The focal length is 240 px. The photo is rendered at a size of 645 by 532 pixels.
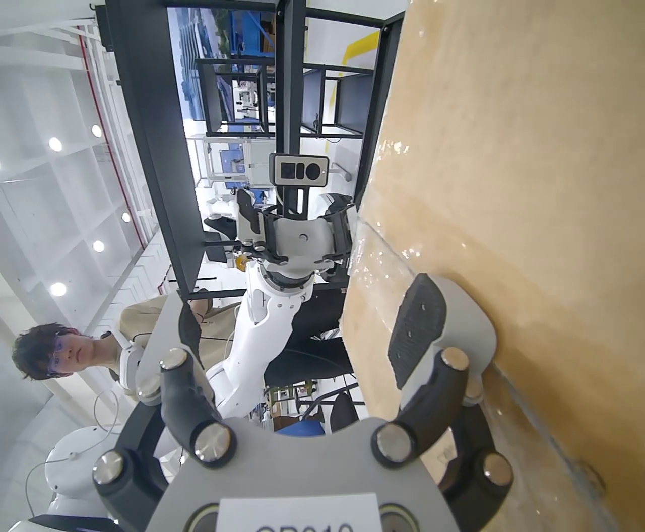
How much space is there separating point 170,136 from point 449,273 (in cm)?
71.5

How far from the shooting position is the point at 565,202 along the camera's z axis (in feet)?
0.193

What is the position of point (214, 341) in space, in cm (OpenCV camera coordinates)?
(-36.2, 26.8, 85.8)

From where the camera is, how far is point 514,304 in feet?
0.252

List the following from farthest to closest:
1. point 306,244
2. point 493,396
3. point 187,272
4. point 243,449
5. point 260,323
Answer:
1. point 187,272
2. point 260,323
3. point 306,244
4. point 493,396
5. point 243,449

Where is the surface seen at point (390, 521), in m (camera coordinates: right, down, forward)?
(0.014, 0.049, 0.045)

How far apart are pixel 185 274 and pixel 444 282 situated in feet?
2.255

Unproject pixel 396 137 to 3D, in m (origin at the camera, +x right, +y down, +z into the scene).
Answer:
(0.042, -0.068, 0.123)

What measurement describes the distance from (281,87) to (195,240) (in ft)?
1.694

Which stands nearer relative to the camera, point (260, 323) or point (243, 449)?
point (243, 449)

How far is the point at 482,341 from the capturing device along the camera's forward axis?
7.5cm

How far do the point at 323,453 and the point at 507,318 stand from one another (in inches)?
2.85

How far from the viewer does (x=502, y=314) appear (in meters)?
0.081

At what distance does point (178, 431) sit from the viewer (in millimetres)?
60

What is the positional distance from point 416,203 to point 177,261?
64.2 cm

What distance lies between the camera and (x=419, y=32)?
3.76 inches

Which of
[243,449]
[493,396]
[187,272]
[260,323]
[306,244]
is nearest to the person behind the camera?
[243,449]

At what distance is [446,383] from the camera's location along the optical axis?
0.218 ft

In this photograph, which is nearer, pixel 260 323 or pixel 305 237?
pixel 305 237

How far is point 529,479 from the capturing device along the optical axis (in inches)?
2.96

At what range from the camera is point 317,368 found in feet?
2.977

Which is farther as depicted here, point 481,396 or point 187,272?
point 187,272

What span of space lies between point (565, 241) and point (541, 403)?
51 mm
